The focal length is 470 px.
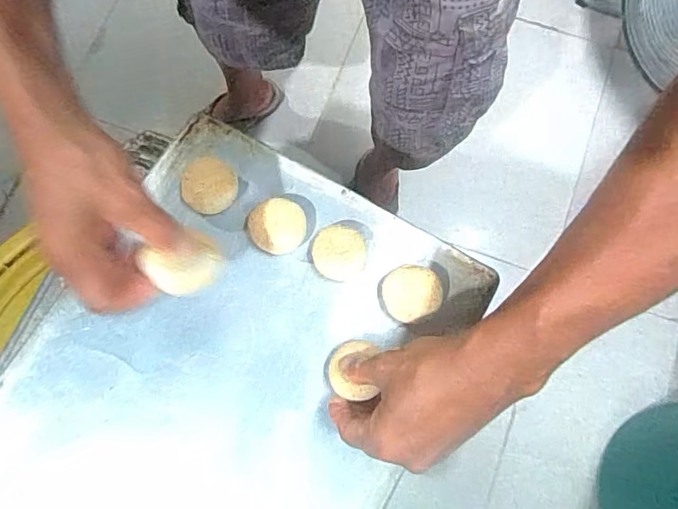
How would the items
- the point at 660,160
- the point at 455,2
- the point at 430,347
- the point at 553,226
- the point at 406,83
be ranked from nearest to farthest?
the point at 660,160, the point at 430,347, the point at 455,2, the point at 406,83, the point at 553,226

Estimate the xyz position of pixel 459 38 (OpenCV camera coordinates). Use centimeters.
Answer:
(12.0, -21.6, 47.4)

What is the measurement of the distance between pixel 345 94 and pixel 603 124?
586 millimetres

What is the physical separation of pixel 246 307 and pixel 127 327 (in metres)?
0.10

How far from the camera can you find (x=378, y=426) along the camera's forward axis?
12.26 inches

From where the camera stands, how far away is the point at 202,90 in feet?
4.38

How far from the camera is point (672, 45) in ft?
2.99

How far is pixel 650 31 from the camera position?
94.2 cm

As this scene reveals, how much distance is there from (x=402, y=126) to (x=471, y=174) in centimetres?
50.0

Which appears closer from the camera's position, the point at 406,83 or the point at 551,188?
the point at 406,83

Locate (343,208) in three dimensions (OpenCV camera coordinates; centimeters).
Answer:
(0.4, -4.2, 43.8)

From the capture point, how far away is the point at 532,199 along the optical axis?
102.6 centimetres

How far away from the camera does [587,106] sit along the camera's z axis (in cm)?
107.6

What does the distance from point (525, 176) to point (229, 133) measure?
2.530ft

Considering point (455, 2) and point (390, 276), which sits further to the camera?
point (455, 2)

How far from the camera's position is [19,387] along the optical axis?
401mm

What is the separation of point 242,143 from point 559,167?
0.81m

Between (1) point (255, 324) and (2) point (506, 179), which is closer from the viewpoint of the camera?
(1) point (255, 324)

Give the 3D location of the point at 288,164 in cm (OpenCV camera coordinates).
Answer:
(-4.8, -8.5, 44.9)

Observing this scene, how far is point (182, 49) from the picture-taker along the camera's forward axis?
1302 millimetres

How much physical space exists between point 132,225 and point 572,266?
0.849ft

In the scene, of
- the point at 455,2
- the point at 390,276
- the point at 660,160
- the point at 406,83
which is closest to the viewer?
the point at 660,160

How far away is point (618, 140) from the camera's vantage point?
1050mm
